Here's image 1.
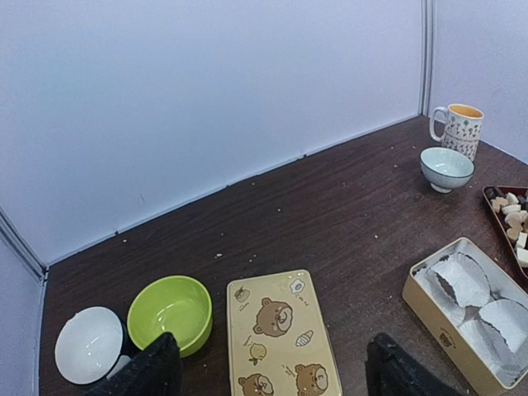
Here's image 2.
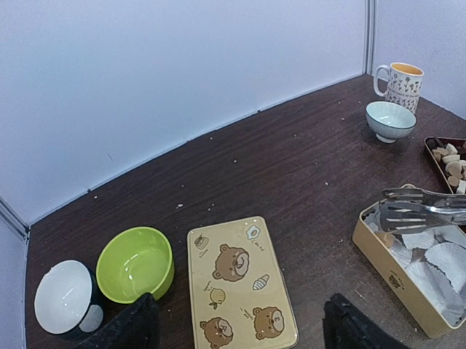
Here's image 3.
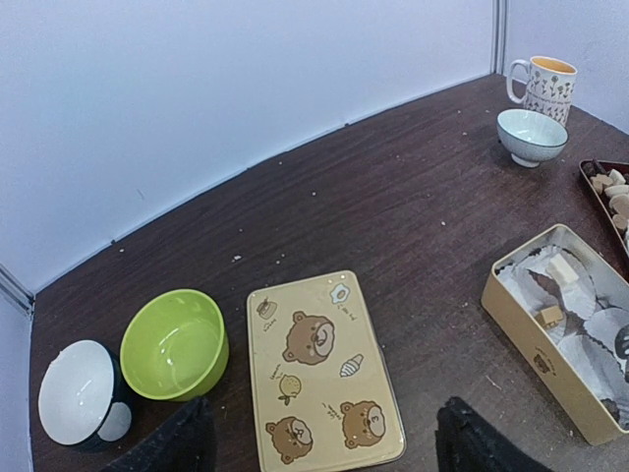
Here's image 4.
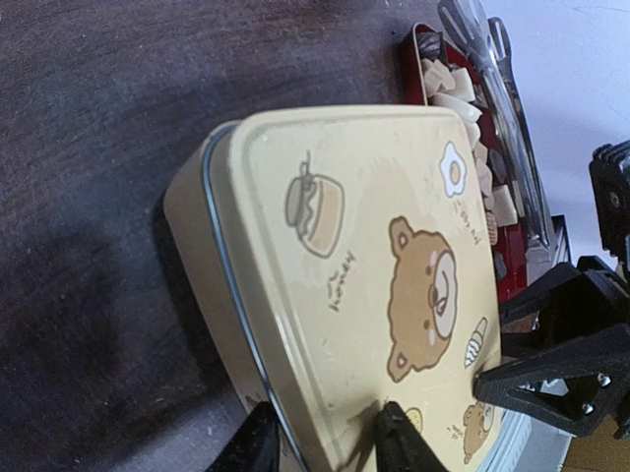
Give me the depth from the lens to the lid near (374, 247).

0.092 metres

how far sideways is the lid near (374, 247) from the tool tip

Right: 0.013 metres

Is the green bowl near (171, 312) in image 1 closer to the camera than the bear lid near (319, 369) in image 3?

No

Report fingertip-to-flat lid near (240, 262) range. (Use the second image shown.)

0.220 metres

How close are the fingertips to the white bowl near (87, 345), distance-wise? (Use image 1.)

0.343 metres

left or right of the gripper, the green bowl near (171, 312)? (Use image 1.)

Left

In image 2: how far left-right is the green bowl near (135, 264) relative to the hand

Left: 0.155 metres

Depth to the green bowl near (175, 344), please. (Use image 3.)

0.309 metres

